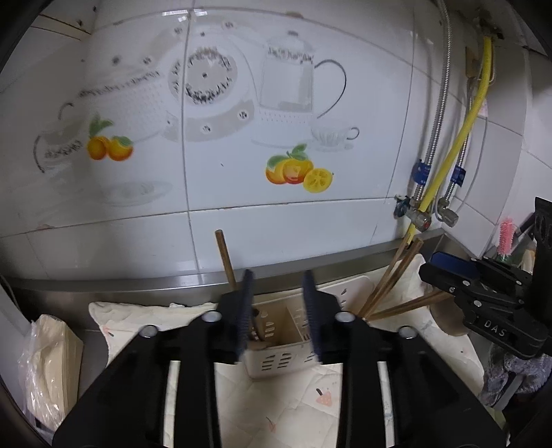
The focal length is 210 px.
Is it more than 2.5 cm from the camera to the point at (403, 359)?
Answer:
yep
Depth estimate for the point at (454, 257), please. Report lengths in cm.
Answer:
15.7 cm
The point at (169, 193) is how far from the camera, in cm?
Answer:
23.1 cm
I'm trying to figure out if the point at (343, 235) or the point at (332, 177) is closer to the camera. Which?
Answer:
the point at (332, 177)
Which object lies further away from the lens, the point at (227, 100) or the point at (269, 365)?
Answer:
the point at (269, 365)
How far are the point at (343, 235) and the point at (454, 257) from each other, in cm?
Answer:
21.9 cm
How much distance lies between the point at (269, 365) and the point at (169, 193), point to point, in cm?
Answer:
24.9 cm
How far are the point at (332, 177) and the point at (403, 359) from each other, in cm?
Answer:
26.7 cm
